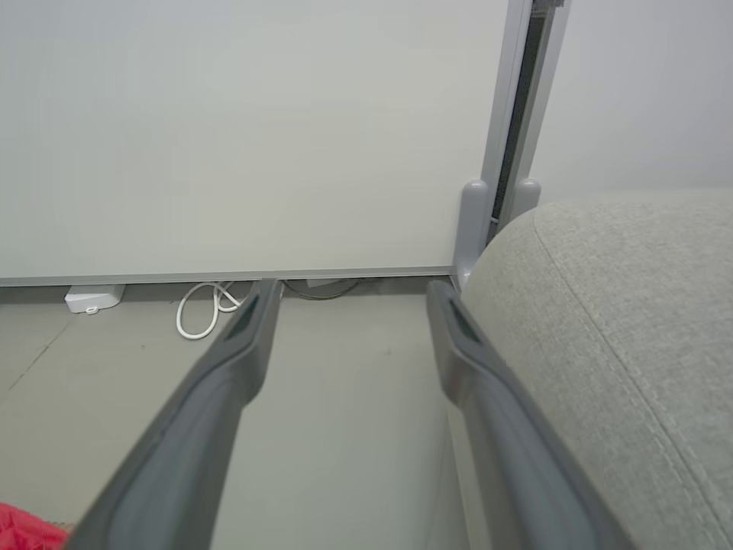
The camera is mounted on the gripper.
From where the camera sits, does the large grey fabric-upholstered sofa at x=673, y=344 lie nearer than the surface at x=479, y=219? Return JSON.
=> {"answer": true}
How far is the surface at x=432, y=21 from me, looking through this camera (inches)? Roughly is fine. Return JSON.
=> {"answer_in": 18}
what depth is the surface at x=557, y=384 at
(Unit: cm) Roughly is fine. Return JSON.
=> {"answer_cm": 20}
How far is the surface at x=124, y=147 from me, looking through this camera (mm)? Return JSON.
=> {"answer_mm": 530}
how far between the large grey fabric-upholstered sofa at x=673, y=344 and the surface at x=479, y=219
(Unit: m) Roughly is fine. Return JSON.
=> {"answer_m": 0.46}
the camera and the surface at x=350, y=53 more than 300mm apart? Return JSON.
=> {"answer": true}
